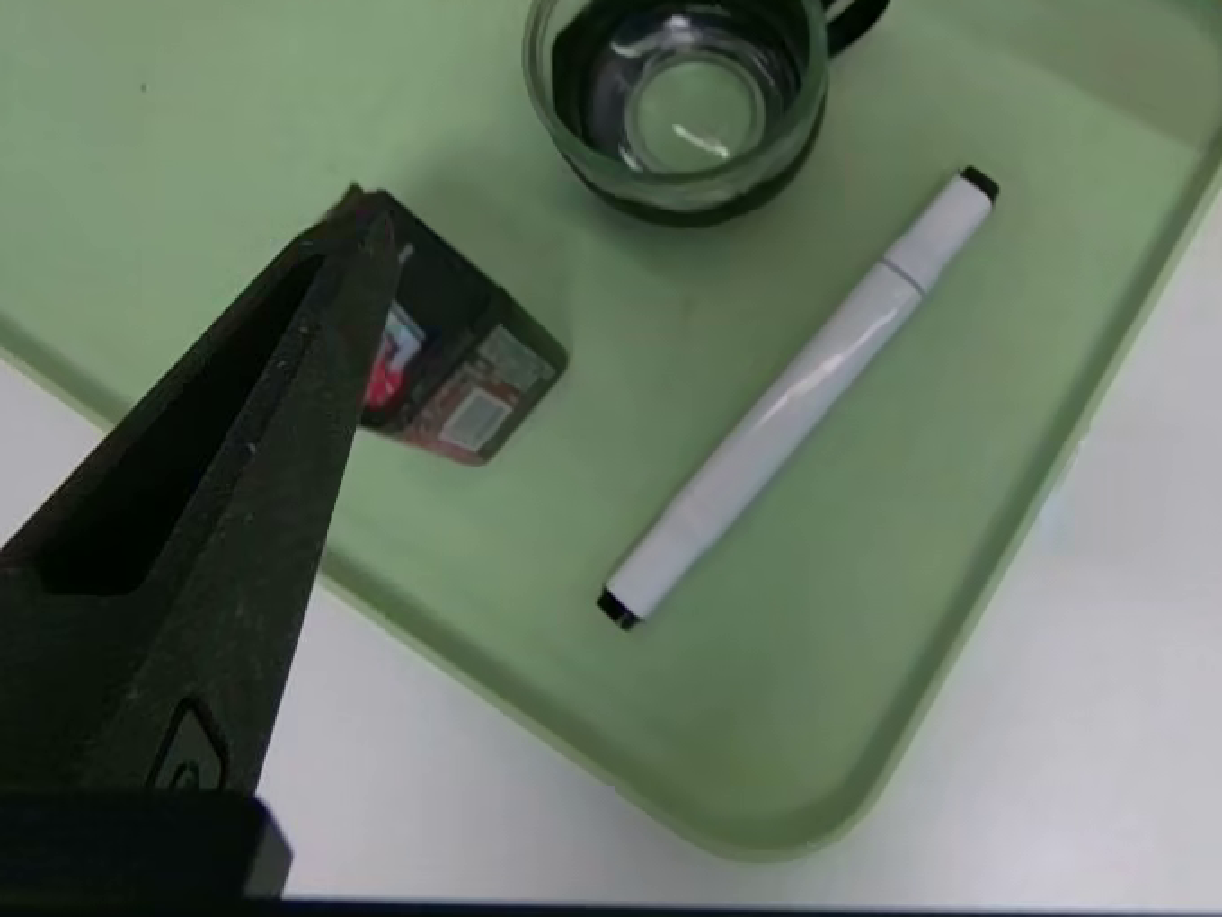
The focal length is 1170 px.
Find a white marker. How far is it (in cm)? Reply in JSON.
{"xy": [780, 419], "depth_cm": 30.4}
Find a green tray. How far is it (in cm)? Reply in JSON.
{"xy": [126, 63], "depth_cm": 35.8}
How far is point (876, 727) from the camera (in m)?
0.297
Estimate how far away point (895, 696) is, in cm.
29.8
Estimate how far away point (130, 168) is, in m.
0.349
